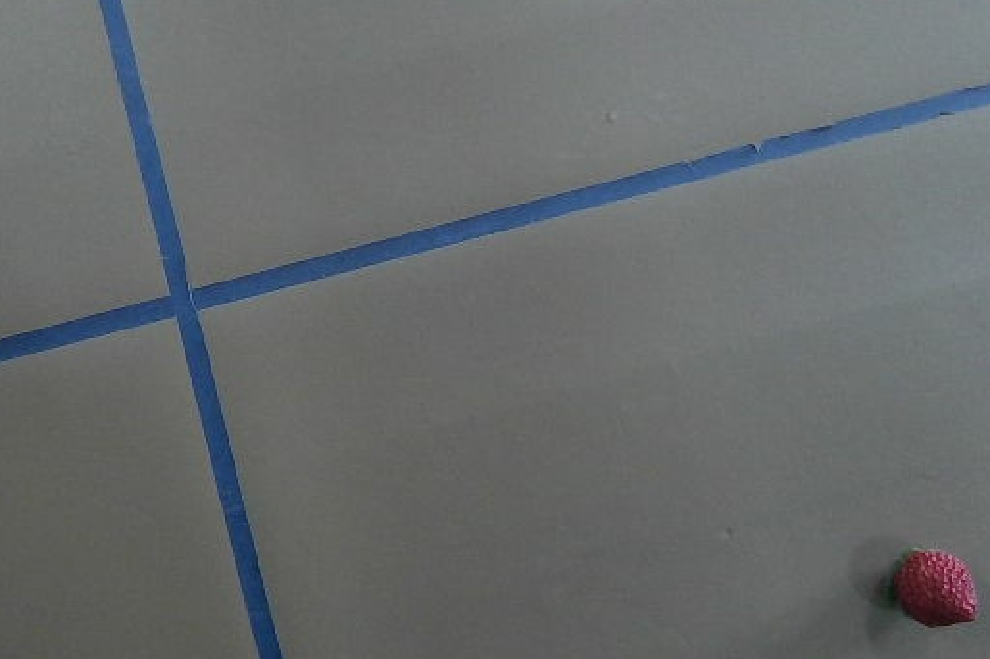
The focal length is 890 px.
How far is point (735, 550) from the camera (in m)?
0.391
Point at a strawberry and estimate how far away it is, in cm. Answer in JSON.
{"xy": [935, 588], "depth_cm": 36.6}
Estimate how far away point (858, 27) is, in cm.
40.8
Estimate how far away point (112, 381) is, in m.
0.393
